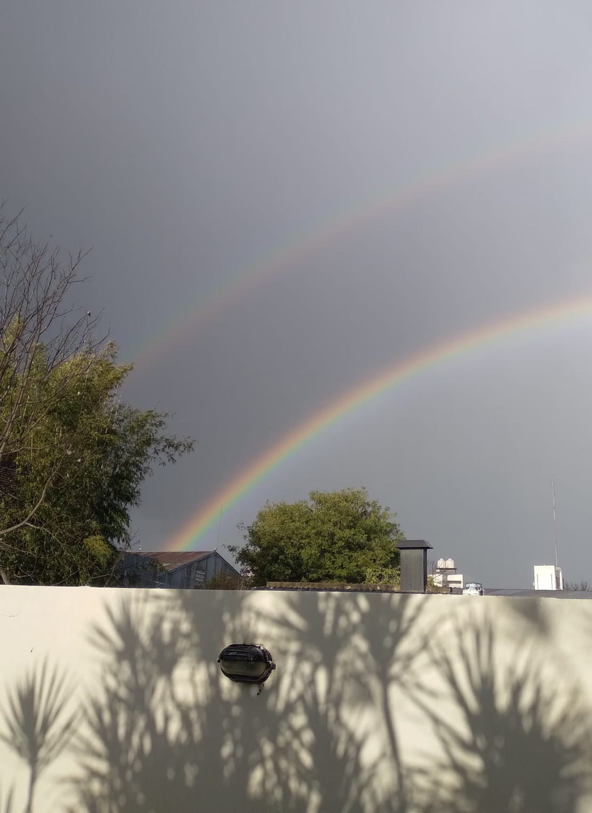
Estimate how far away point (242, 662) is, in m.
3.46
